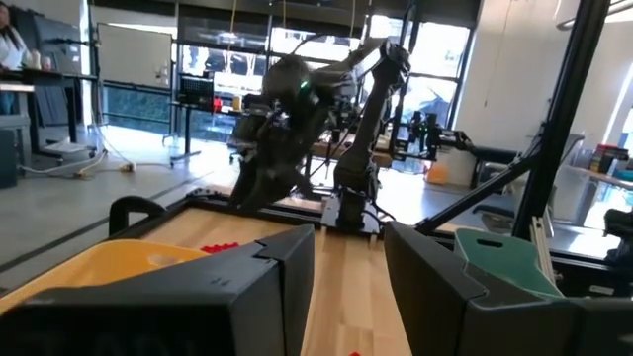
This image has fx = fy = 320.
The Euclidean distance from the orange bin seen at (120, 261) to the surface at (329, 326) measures 0.267 metres.
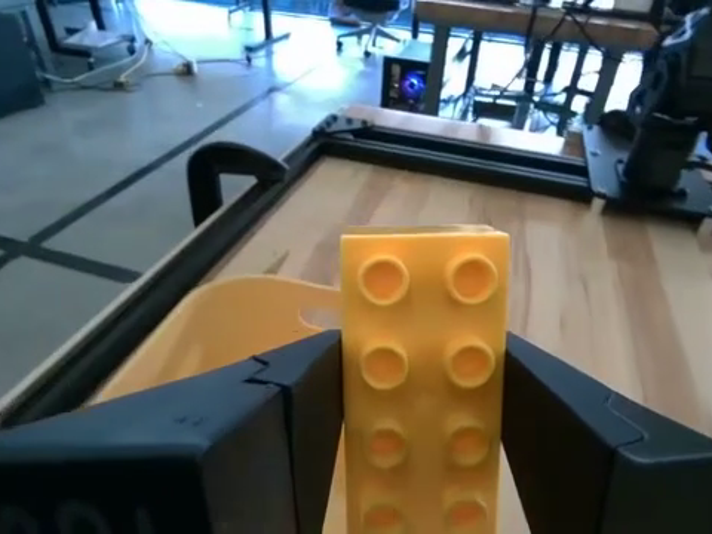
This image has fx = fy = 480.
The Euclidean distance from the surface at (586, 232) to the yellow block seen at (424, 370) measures 0.422 metres.
